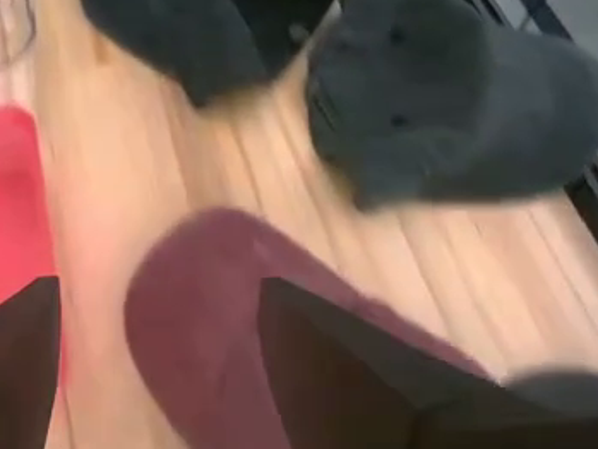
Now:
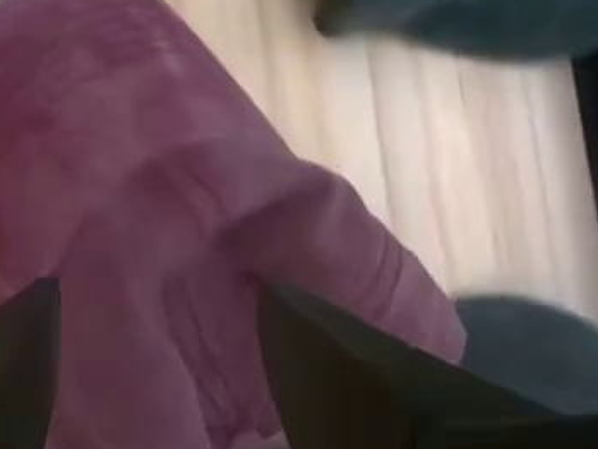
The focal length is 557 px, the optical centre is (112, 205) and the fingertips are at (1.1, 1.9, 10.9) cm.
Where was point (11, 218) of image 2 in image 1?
[190, 351]
